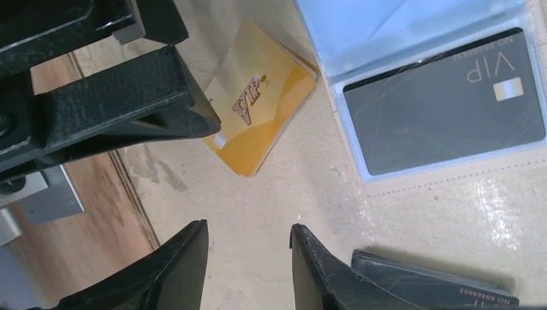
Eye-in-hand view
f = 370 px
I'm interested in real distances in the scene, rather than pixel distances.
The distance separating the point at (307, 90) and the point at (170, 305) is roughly 15.3 centimeters.
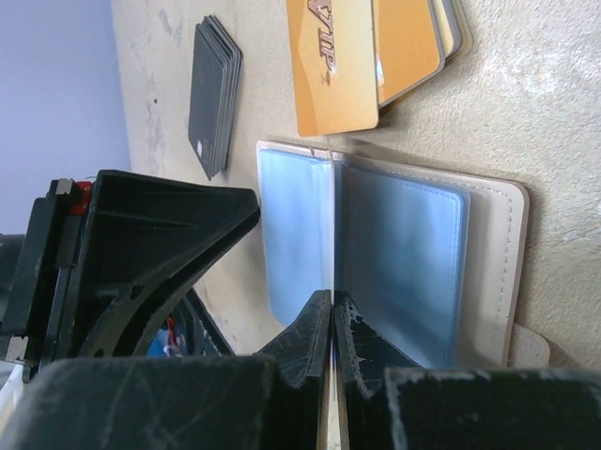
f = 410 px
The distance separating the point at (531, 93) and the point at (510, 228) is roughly 3.5 centimeters.
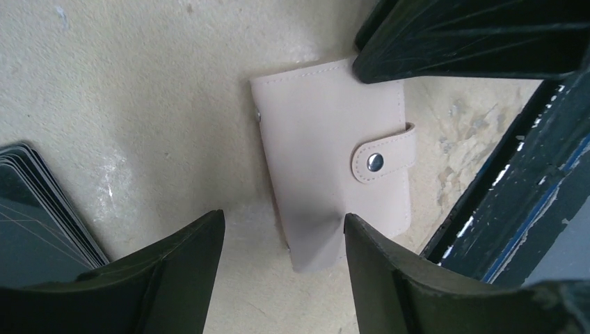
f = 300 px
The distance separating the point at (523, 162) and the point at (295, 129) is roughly 18.5 centimeters.
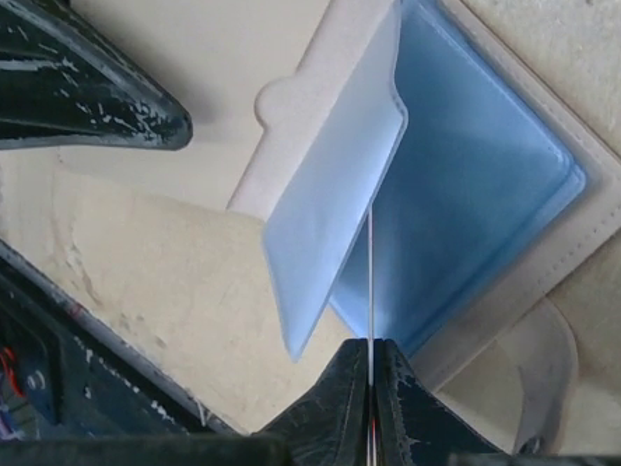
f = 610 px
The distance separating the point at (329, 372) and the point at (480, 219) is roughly 6.2 centimeters.
